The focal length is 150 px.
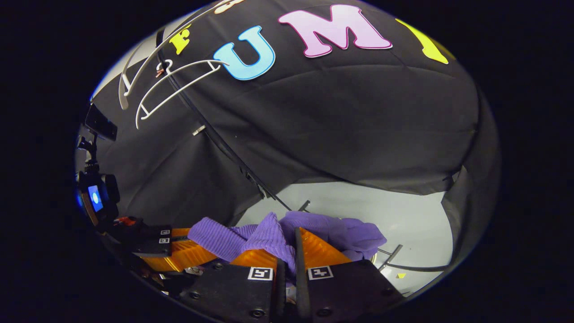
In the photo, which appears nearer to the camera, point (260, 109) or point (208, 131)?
point (260, 109)

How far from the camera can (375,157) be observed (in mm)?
664

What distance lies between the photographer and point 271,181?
122.4 centimetres

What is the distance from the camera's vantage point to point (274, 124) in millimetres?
729

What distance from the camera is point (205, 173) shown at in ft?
3.17

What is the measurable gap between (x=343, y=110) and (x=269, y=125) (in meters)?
0.40

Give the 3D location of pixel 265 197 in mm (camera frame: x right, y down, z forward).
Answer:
(-225, 365, 1371)

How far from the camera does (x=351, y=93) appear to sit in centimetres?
44.6

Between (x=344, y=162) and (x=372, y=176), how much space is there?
23.3 centimetres

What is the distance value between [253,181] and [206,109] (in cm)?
77.2

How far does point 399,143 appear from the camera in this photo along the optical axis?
1.725ft

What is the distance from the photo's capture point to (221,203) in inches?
45.38

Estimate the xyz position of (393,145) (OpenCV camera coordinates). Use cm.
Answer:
(50.5, -11.0, 55.1)

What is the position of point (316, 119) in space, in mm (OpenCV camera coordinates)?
(127, -237, 610)

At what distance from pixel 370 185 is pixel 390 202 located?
0.671ft

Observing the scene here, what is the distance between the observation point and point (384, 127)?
1.644ft

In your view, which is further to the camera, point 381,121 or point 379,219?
point 379,219

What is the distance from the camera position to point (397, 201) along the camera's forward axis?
708 mm

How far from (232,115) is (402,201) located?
48.52 inches

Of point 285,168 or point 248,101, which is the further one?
point 285,168

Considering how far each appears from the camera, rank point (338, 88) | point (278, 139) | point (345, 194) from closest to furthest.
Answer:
point (338, 88) → point (278, 139) → point (345, 194)

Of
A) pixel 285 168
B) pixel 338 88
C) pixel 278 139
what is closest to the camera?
pixel 338 88

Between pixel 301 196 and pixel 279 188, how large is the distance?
0.824 ft
